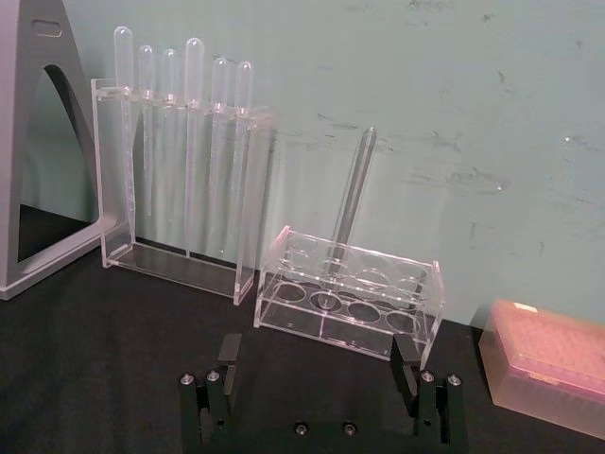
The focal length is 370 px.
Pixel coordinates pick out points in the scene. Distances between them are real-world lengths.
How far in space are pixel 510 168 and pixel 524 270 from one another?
0.342 feet

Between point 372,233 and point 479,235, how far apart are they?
102 millimetres

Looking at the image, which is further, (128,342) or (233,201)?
(233,201)

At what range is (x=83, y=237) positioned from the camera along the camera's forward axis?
409 millimetres

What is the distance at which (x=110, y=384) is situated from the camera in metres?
0.26

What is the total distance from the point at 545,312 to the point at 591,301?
0.05 m

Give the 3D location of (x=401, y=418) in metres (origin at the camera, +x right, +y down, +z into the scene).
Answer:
(0.076, 0.143, 0.276)

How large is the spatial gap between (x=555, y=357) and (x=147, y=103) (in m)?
0.40

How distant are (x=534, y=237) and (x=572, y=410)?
0.14m

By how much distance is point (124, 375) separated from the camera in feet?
0.89

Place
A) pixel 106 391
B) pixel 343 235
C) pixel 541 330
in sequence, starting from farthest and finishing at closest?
pixel 343 235 → pixel 541 330 → pixel 106 391

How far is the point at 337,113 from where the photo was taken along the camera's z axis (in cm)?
34.8

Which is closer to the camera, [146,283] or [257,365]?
[257,365]

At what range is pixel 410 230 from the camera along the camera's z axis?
0.37m

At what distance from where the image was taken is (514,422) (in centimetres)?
28.8

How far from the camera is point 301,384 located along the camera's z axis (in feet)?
0.95

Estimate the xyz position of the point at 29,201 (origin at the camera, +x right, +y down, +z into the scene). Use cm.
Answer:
(-35.7, -3.3, 48.7)

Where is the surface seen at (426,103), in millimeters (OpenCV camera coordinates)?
(111, -108, 325)

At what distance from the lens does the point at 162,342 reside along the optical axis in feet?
1.00

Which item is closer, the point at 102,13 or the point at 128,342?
the point at 128,342

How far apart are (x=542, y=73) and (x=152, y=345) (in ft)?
1.26

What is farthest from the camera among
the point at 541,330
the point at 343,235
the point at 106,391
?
the point at 343,235

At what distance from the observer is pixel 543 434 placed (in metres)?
0.28
